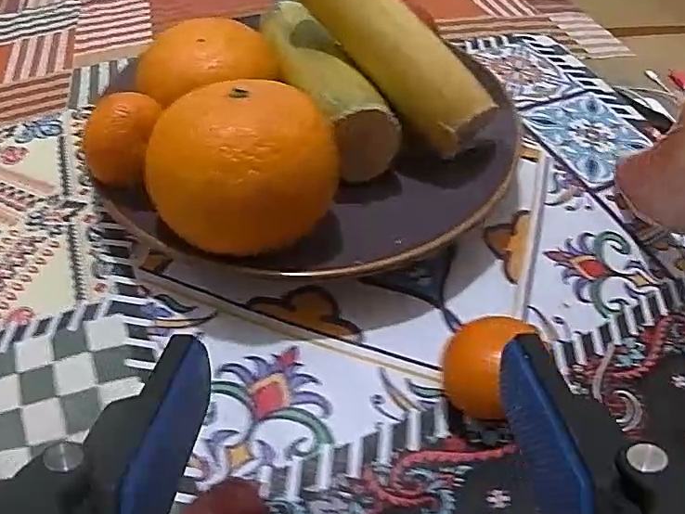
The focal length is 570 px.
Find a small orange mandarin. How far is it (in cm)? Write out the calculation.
Position in the image: (472, 356)
Opposite edges: (462, 412), (501, 315)
Size in the image = sqrt((501 - 462)**2 + (412 - 315)**2) = 105 px
Real size ~ 3.2 cm
Distance from the camera = focal length * real size / size in the image = 570 * 3.2 / 105 = 17.4 cm
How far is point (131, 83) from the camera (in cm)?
26.3
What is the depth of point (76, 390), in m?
0.170
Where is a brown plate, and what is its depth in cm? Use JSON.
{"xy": [384, 223], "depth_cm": 22.0}
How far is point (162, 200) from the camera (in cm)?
17.7
